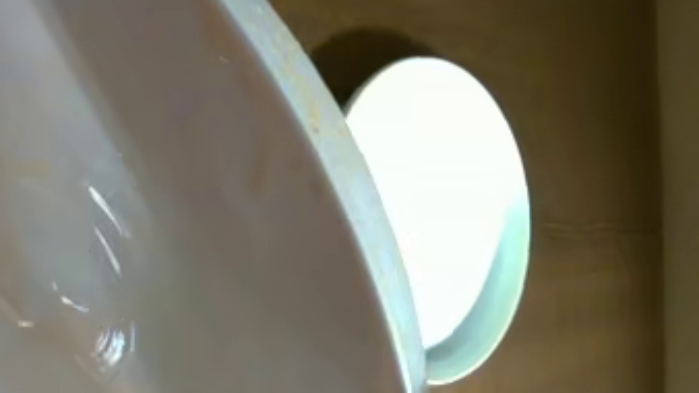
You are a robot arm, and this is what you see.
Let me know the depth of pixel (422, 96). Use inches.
16.0 inches or so.
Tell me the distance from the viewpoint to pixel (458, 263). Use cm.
Around 43.2 centimetres.
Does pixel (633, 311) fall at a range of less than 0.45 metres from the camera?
No
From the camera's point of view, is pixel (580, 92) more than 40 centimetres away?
Yes
